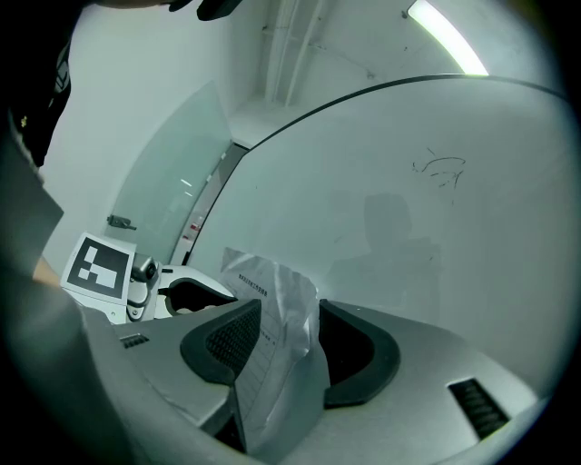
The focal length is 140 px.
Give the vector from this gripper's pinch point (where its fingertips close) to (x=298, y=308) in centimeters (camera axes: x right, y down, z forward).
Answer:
(1.3, 1.9, 1.0)

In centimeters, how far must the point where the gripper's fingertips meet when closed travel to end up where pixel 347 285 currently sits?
5.2

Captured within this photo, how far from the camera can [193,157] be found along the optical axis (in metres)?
1.057

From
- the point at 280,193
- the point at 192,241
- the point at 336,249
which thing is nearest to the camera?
the point at 336,249

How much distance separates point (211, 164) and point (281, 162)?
4.979ft

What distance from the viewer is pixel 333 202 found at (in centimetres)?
14.4

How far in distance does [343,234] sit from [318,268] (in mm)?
39

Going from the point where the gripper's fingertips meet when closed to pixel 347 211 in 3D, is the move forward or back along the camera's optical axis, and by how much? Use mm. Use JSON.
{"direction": "forward", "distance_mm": 22}

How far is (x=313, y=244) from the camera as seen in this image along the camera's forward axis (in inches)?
5.45

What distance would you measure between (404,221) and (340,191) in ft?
0.242

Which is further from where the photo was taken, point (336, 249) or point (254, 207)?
point (254, 207)

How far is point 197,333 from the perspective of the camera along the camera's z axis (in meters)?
0.038

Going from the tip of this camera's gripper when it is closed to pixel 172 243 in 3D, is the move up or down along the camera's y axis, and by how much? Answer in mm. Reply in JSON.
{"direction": "down", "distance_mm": 92}

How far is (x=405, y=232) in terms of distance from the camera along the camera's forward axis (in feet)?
0.282

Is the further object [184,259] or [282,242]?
[184,259]

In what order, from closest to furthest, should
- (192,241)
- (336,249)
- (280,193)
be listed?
(336,249) → (280,193) → (192,241)

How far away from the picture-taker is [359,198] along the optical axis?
124 millimetres

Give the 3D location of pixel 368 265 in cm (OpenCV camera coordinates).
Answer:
(5.9, 2.7, 9.6)

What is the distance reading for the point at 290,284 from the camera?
131 mm

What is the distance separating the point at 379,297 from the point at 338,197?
10.4 centimetres

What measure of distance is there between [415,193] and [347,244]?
74mm

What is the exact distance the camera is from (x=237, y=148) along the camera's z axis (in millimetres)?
1657

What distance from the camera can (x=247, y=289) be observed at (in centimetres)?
17.4

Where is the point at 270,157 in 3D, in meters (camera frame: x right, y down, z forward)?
(-0.054, -0.195, 0.338)

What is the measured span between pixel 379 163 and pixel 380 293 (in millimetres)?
128

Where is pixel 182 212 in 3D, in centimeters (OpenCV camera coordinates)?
(-114.6, -19.4, 121.0)

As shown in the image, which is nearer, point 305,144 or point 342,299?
point 342,299
